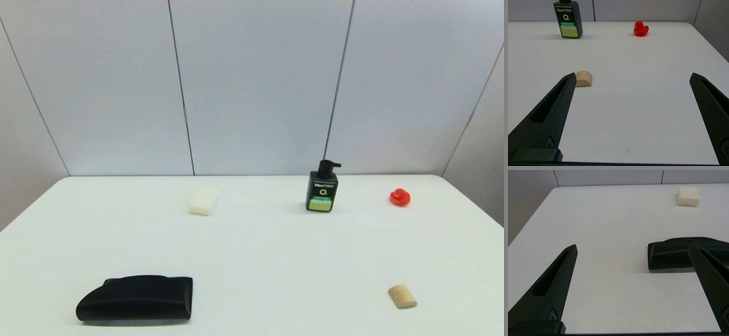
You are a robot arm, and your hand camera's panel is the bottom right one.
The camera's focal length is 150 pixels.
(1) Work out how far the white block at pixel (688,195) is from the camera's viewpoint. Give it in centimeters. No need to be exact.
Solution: 44 cm
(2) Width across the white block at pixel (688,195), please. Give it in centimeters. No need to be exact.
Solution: 6 cm
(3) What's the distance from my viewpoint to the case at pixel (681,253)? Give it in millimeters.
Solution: 273 mm
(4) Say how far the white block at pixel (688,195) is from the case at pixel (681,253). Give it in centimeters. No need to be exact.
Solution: 26 cm
